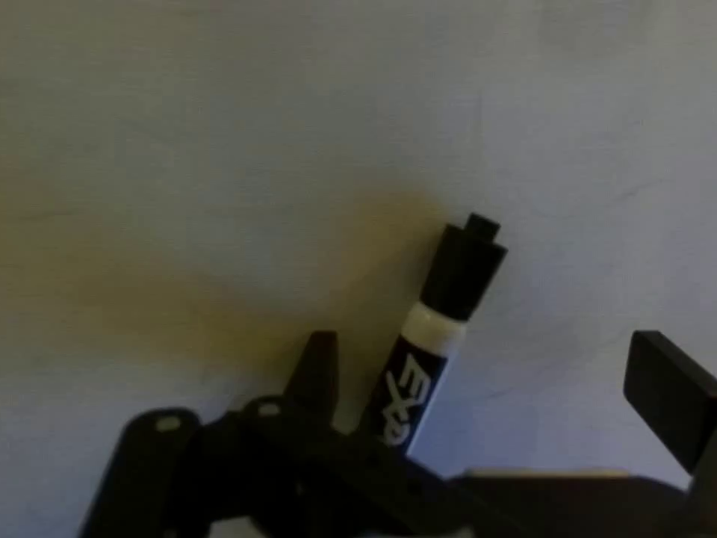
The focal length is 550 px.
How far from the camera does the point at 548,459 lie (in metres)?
0.194

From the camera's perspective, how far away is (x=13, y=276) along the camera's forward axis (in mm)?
131

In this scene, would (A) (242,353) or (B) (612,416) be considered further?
(B) (612,416)

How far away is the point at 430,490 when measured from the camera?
0.272ft

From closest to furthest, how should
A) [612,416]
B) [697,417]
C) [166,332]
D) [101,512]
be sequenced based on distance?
[101,512] → [697,417] → [166,332] → [612,416]

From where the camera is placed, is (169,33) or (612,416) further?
(612,416)

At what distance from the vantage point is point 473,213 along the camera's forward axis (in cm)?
15.8

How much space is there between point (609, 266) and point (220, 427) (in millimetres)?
132

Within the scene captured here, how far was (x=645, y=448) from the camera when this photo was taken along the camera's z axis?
8.12 inches

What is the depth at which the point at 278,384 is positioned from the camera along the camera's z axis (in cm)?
15.7

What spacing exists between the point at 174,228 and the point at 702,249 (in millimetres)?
172

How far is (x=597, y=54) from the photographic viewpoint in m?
0.154

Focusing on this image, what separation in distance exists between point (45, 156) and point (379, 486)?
0.335 feet

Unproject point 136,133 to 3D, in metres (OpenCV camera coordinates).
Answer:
(-0.051, -0.031, 0.129)

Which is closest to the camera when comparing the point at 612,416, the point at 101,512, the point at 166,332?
the point at 101,512

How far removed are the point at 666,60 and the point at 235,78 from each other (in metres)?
0.126

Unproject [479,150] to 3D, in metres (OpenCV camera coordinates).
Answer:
(0.034, -0.033, 0.153)

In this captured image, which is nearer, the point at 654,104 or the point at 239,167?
the point at 239,167

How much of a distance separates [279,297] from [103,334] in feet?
0.146

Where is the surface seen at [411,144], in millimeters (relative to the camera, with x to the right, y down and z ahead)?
(14, -34, 147)

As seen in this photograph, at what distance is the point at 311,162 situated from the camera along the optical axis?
0.142m

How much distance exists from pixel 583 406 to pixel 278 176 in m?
0.134

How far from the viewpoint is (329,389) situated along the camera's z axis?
13.1 cm
